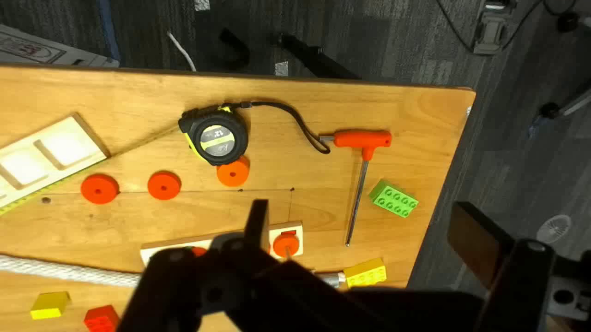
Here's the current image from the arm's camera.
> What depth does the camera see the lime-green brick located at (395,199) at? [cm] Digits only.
48.0
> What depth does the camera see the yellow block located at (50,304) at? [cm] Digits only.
44.2
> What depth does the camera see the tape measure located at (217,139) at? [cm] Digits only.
36.2
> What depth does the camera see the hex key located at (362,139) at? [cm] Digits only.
42.3
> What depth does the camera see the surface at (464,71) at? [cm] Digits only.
143.9
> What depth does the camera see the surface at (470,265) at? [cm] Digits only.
14.1
